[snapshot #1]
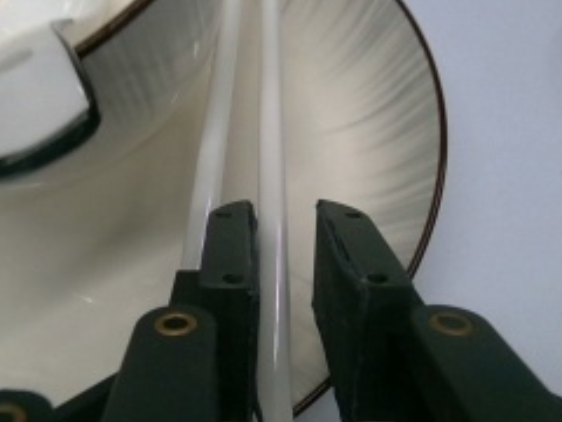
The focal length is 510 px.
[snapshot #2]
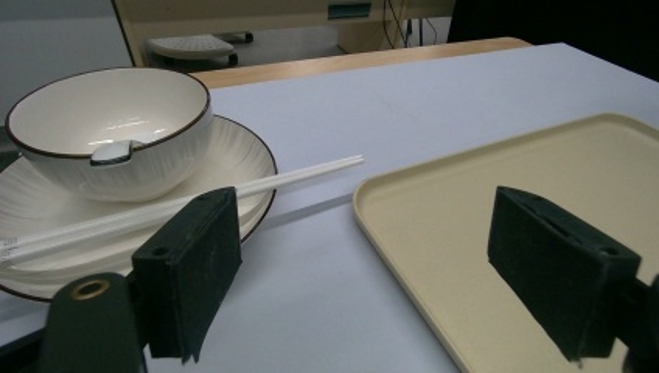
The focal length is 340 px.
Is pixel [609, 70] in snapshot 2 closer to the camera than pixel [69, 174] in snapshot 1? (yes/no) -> No.
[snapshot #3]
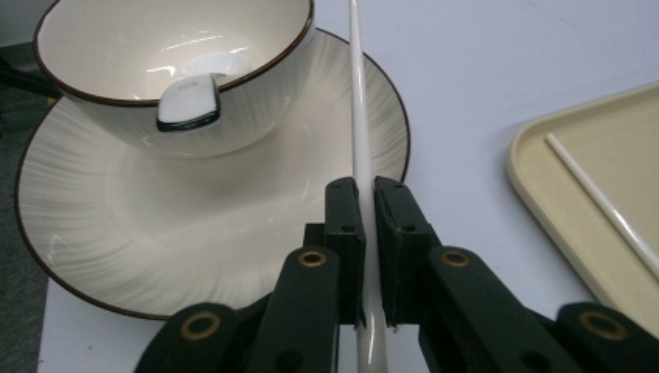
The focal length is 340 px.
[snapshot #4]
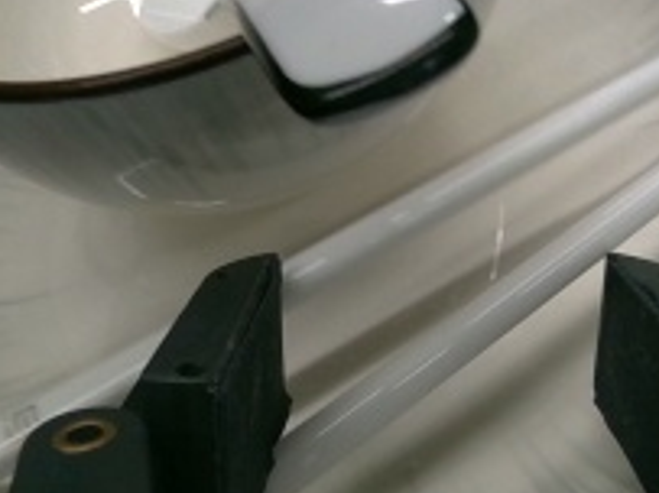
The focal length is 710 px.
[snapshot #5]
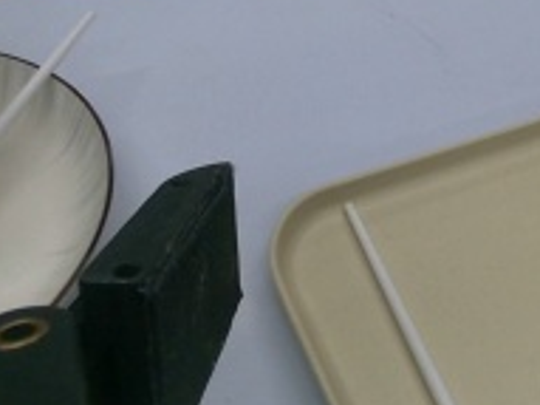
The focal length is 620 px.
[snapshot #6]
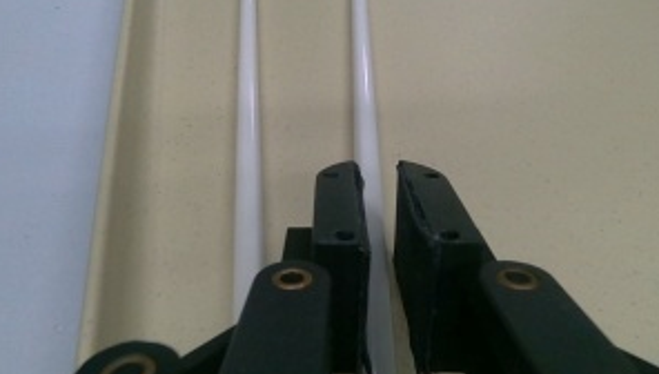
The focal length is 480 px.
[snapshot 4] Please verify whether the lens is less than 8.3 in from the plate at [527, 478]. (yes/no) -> Yes.
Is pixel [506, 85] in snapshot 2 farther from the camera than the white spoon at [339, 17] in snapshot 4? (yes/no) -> Yes.
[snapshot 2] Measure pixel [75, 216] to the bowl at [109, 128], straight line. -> 2.8 in.
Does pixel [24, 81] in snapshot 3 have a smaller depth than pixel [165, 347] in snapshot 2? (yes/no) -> No.
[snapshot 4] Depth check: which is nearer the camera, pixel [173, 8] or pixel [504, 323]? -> Pixel [504, 323].
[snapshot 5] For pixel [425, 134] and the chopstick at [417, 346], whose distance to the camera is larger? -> Pixel [425, 134].
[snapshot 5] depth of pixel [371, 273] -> 9.2 in.
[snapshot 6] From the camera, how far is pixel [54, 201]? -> 4.7 in.
